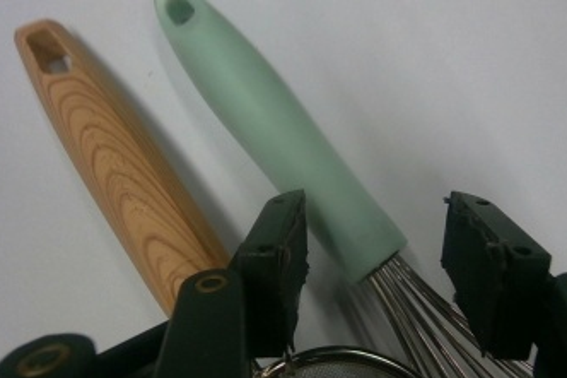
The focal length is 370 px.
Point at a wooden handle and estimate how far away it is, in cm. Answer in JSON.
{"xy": [149, 209], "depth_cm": 10.2}
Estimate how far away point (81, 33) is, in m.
0.139
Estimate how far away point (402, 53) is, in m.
0.155
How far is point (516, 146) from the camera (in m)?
0.151
